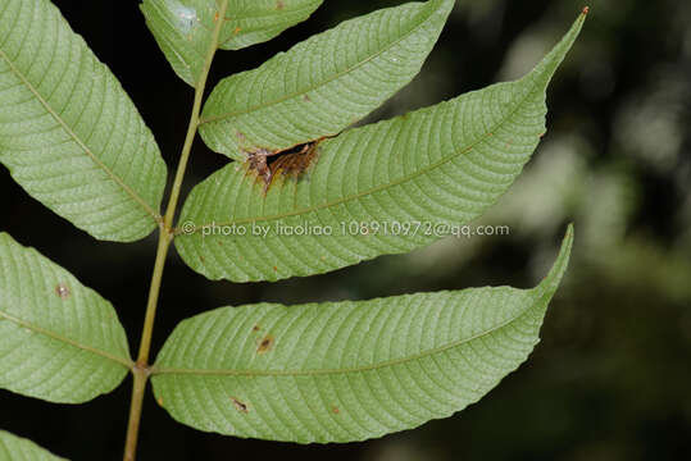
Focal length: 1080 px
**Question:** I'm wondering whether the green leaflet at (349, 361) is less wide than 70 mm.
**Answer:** Yes

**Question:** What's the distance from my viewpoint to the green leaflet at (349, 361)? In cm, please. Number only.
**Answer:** 24.1

